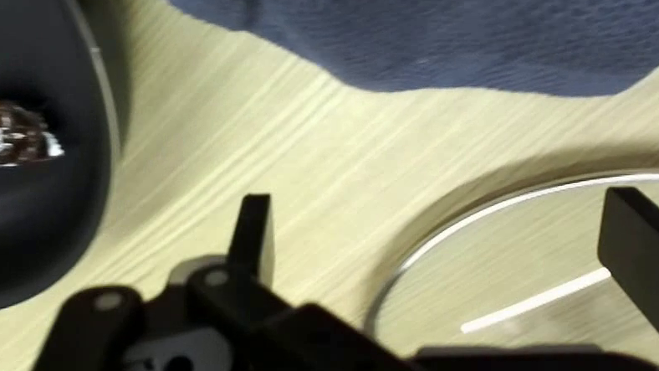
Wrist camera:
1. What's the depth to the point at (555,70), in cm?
around 24.4 cm
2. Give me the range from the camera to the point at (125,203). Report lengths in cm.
around 34.0 cm
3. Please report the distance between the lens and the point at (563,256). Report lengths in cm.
around 33.3 cm
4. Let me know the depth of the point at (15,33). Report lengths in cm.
around 27.6 cm
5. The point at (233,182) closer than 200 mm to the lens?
no
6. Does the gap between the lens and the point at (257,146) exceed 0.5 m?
no
